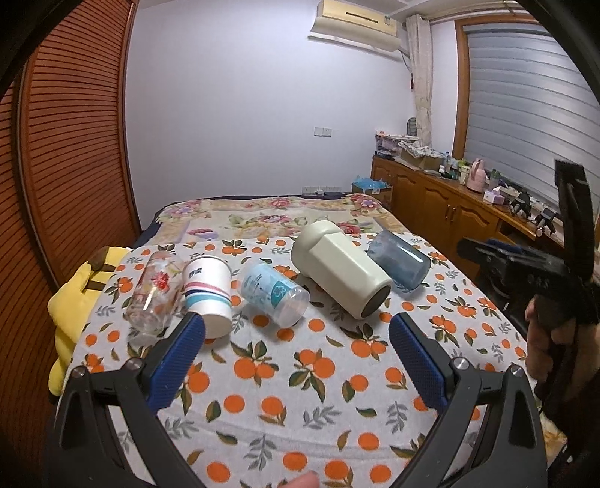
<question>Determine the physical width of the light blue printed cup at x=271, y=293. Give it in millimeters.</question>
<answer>51 millimeters</answer>
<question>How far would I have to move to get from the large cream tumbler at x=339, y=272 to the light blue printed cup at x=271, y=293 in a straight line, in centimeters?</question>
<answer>8.7 centimeters</answer>
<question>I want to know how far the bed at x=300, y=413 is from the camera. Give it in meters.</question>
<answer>0.178 meters</answer>
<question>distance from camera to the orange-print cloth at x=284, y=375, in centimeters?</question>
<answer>21.4 centimeters</answer>
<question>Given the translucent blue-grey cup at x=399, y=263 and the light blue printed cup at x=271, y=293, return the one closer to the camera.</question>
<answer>the light blue printed cup</answer>
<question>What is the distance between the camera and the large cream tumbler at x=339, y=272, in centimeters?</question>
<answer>27.8 centimeters</answer>
